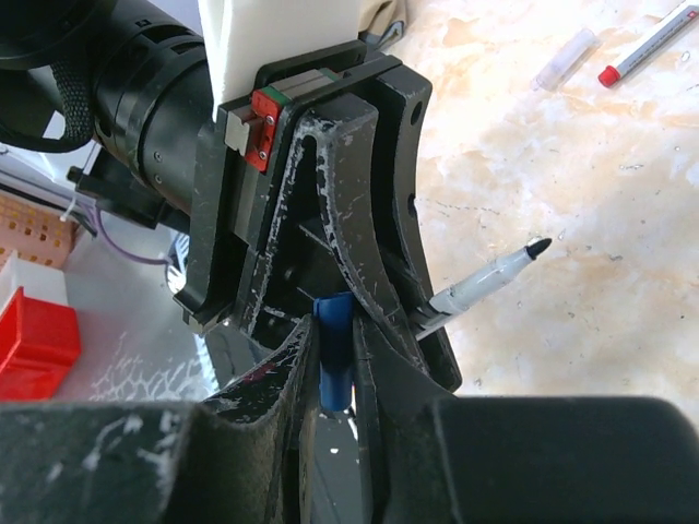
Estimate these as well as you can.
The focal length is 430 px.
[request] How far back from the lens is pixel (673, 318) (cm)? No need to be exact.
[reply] 20 cm from the camera.
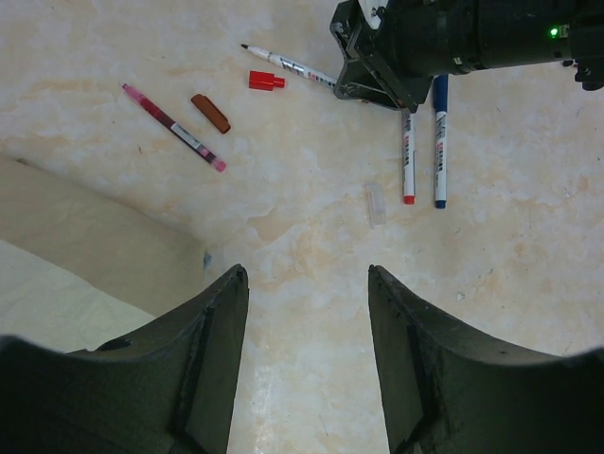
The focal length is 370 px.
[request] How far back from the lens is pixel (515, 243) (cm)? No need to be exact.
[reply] 38 cm from the camera.
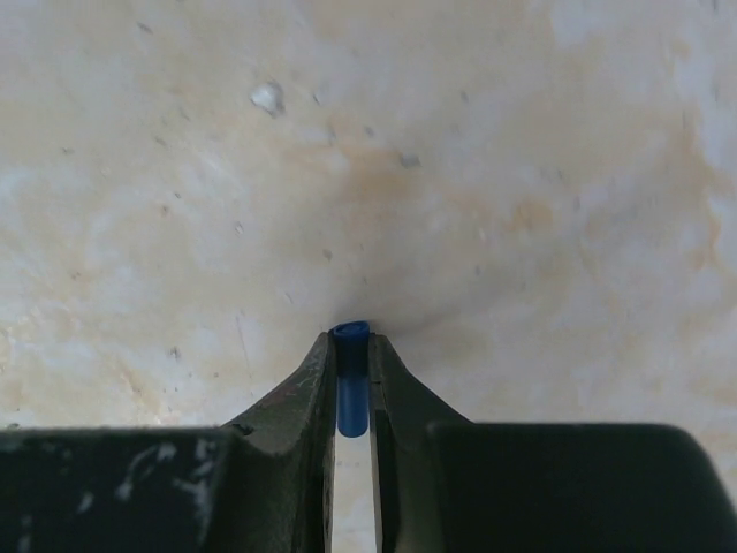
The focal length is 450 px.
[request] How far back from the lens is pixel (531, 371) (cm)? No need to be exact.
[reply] 16 cm from the camera.
